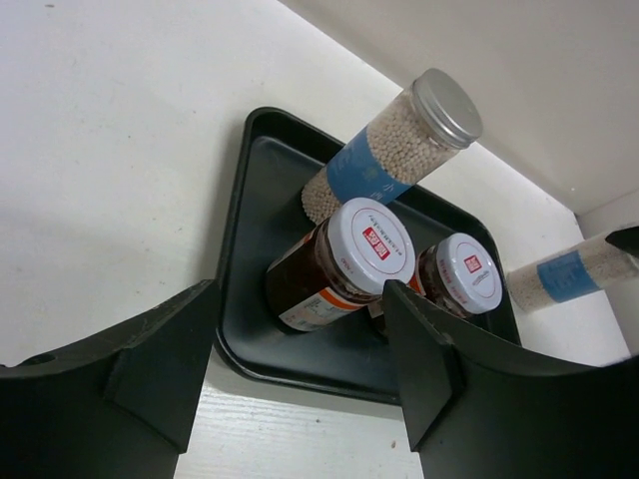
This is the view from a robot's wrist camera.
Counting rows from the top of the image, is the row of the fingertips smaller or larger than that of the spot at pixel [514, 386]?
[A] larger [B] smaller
B

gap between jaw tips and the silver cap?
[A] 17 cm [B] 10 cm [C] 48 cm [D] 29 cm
A

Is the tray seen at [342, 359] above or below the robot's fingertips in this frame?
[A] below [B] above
A

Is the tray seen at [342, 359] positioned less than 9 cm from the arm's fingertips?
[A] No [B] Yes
A

